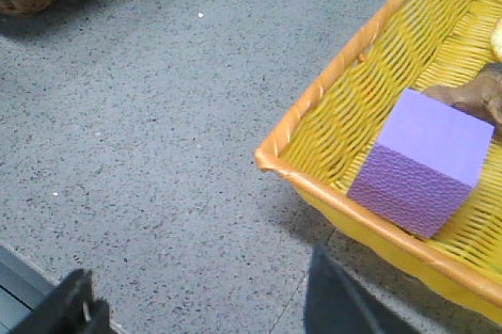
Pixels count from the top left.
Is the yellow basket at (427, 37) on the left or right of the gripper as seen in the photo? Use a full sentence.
Relative to the end effector, the yellow basket at (427, 37) falls on the right.
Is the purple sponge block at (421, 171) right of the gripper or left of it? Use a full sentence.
In this image, the purple sponge block at (421, 171) sits on the gripper's right.
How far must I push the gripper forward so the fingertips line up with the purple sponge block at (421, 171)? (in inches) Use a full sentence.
Moving straight along its axis, the tool tip reaches the level of the purple sponge block at (421, 171) after 7.5 inches.
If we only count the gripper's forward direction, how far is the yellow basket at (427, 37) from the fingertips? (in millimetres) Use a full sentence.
Ignoring sideways offset, the yellow basket at (427, 37) is ahead of the fingertips along the gripper's axis by 371 millimetres.
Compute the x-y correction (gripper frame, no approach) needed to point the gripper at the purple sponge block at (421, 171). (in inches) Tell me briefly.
Move the gripper 5.1 inches right and 1.8 inches down.
